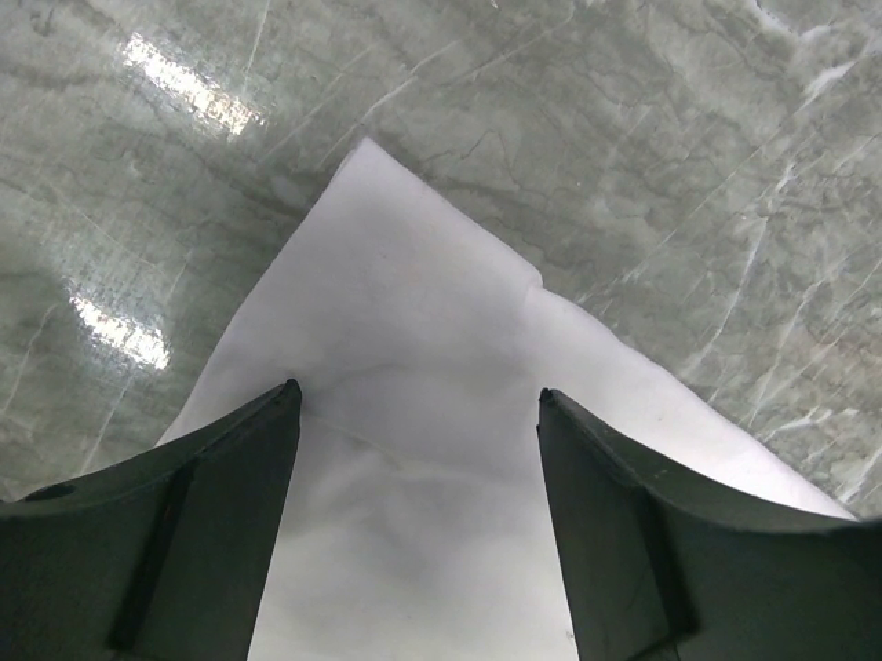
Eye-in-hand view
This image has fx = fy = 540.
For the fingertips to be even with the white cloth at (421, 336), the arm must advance 1.8 centimeters.
